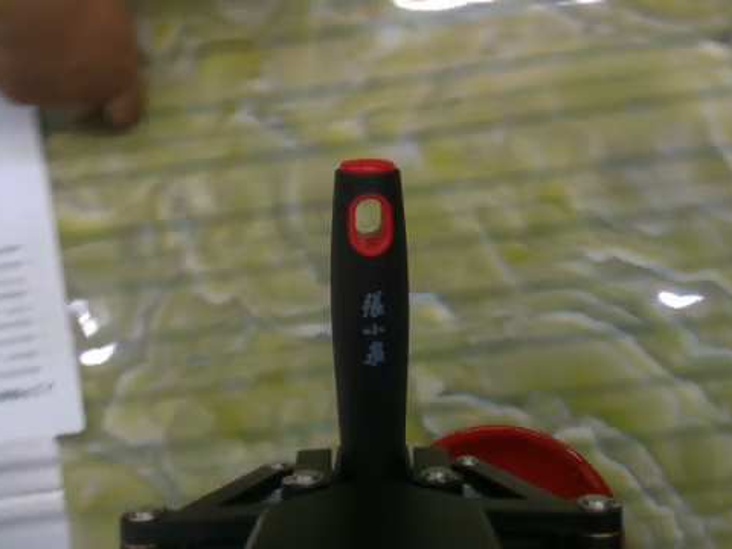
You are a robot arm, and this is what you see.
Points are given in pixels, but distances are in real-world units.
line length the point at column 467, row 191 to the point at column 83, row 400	32 centimeters
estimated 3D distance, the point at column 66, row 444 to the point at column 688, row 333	46 centimeters
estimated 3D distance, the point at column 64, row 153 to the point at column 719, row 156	47 centimeters
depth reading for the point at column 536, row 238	49 centimeters
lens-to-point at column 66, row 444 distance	52 centimeters
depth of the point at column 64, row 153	51 centimeters
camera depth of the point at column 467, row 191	49 centimeters
